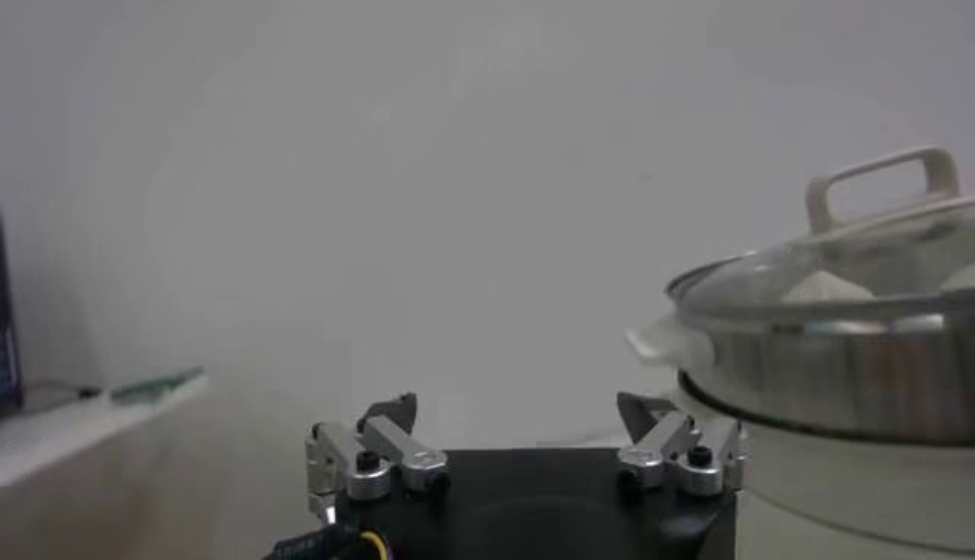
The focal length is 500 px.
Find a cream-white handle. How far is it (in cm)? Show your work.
Location: (672, 344)
Endpoints: (628, 341), (710, 341)
Size in the image = 710 − 628 = 82 px
Physical size ≈ 5.7 cm
Depth = focal length × physical size ÷ size in the image = 500 × 5.7 ÷ 82 = 34.8 cm
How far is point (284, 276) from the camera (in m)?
0.687
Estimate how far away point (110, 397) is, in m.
0.519
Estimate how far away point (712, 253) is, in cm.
65.4
